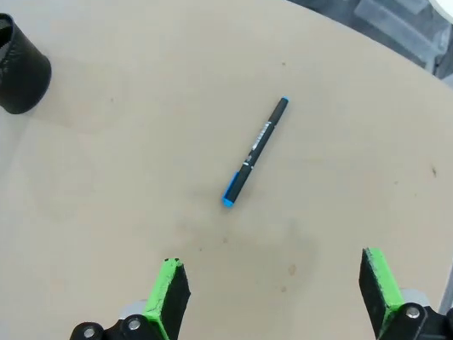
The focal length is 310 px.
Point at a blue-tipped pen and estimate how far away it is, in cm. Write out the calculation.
Location: (255, 152)
Endpoints: (225, 206), (283, 97)
Apparent size = sqrt((283 - 225)^2 + (206 - 97)^2) = 123 px
Actual size ≈ 13.3 cm
Depth = focal length * actual size / apparent size = 310 * 13.3 / 123 = 33.5 cm
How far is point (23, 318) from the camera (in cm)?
25.1
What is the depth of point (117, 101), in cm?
29.6
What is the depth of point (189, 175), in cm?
30.6
